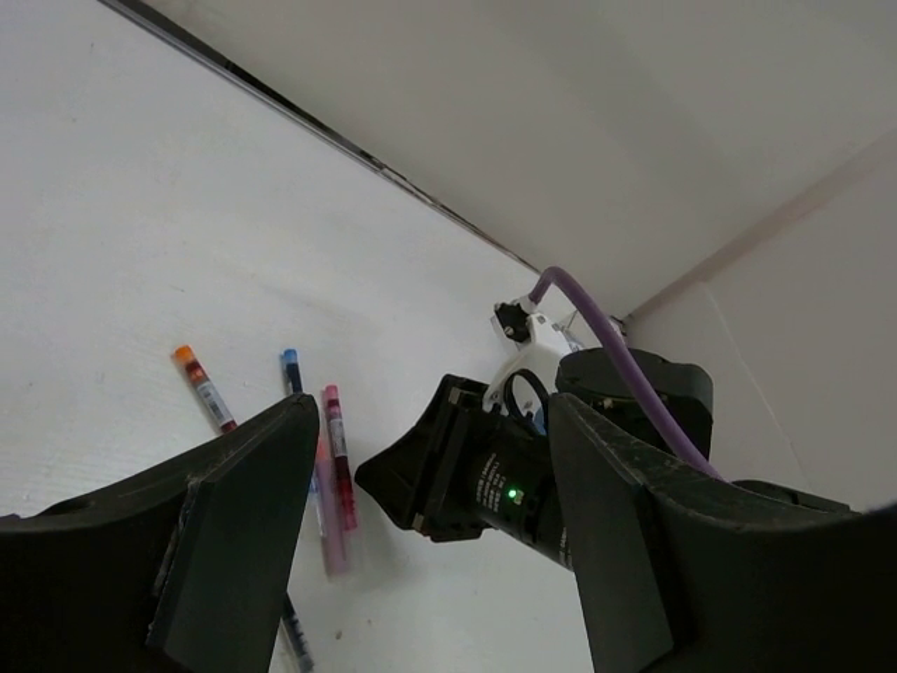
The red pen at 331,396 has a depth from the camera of 416 millimeters.
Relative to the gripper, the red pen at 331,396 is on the left.
